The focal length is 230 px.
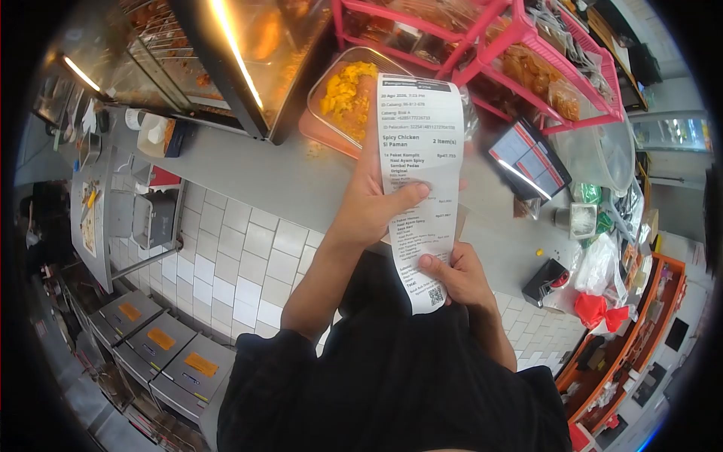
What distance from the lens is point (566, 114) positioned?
0.326 meters

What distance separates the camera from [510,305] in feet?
5.449

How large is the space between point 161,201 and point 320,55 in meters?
1.373

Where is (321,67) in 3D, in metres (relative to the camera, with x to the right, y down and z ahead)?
(-0.109, -0.364, 0.455)

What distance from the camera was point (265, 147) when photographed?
52.0 cm

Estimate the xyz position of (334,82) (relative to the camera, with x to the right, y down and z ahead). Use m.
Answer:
(-0.075, -0.317, 0.461)

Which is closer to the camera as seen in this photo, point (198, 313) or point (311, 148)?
point (311, 148)

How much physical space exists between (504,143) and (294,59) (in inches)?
20.41

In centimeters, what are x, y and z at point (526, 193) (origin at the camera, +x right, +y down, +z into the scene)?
(44.2, -7.6, 53.3)

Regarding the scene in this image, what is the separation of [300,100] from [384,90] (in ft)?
1.057

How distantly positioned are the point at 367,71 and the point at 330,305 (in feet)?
1.630

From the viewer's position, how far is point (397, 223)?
258 mm

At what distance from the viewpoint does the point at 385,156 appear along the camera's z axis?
21.6 centimetres

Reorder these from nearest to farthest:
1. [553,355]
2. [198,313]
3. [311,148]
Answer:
[311,148]
[198,313]
[553,355]

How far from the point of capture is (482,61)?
0.306m

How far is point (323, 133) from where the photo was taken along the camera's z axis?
51.1 cm

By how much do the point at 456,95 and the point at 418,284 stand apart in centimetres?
21.4

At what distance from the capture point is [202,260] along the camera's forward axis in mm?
1415

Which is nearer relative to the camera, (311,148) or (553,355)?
(311,148)

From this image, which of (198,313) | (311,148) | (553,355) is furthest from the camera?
(553,355)

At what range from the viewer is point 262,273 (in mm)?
1460

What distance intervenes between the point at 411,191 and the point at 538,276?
0.689 meters
